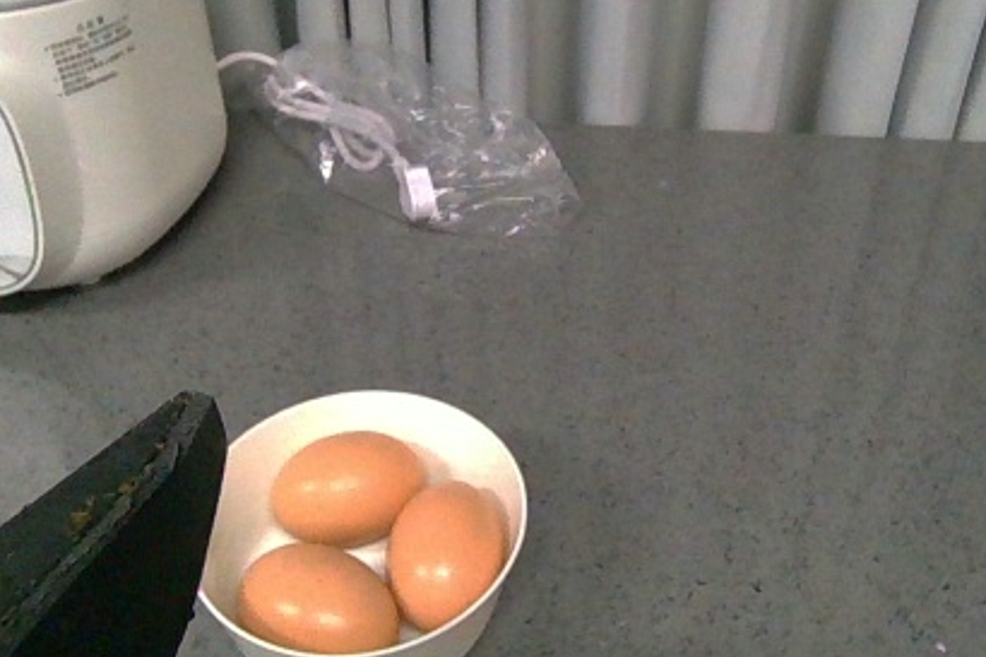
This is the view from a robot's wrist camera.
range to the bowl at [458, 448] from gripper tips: 11 inches
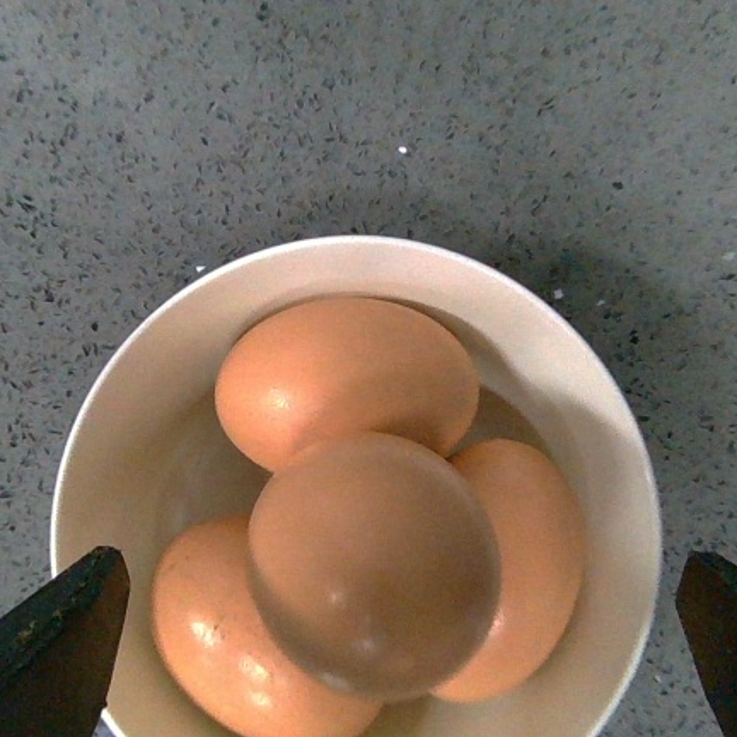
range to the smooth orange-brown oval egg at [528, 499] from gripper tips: 2 inches
